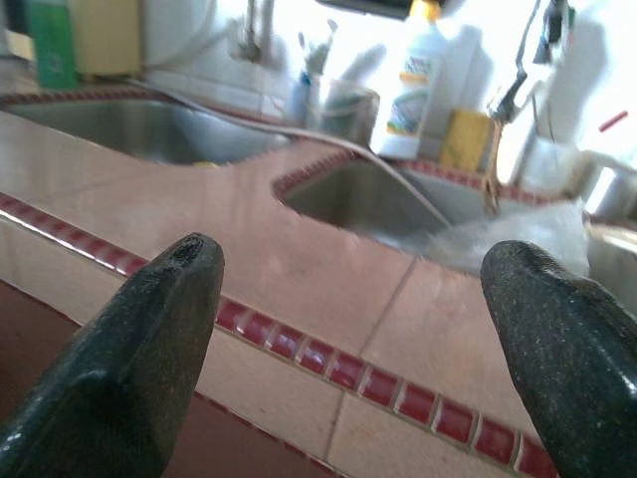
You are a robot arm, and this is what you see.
From the camera, how far is the surface at 309,258? Round it. Roughly 13in.
Distance of the surface at 437,288 from the lens? Round it. Roughly 12in.
How far does the camera sit from the surface at 566,317? Round it. Roughly 3in.
What's the length of the vector from the surface at 202,117 to the surface at 451,200? Round it. Roughly 20in.
